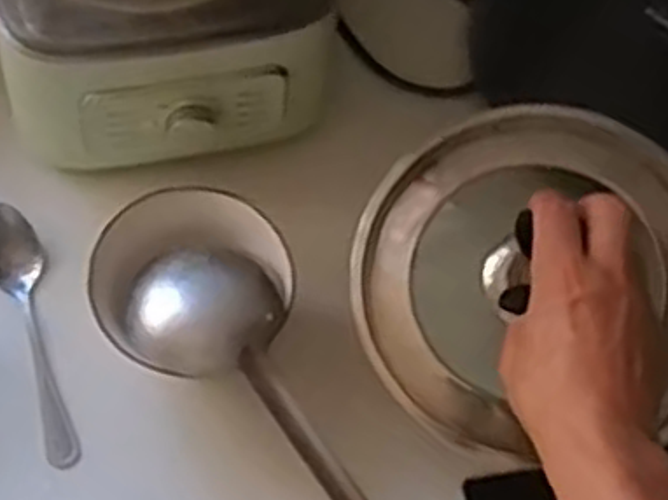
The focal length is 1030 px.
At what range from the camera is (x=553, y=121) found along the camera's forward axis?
0.62 meters

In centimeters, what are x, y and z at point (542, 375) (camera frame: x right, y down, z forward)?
(9.4, 5.7, 48.1)

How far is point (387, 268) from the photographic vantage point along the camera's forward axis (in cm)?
62.8

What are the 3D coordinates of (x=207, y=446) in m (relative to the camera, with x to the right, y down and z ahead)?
(-0.078, 0.122, 0.630)

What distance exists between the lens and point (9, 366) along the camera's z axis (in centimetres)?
63.6

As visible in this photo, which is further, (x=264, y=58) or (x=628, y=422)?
(x=264, y=58)

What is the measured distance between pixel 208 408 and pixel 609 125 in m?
0.29

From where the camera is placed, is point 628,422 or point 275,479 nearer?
point 628,422

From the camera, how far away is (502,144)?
621 millimetres

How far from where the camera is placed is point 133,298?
60.7 centimetres

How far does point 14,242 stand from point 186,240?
0.12 m

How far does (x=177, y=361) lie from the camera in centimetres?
60.2

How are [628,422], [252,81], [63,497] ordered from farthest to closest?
1. [252,81]
2. [63,497]
3. [628,422]

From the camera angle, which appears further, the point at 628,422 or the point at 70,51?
the point at 70,51

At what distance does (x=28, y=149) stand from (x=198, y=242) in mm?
160

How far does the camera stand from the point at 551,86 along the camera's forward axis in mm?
706

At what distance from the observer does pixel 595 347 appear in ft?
1.56

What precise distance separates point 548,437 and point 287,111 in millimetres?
321

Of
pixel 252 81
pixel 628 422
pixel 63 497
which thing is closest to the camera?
pixel 628 422

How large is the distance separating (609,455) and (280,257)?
24.2 cm

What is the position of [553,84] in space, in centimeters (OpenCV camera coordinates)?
(14.3, -10.9, 70.5)

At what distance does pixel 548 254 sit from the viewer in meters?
0.51

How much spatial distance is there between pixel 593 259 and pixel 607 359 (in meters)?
0.06
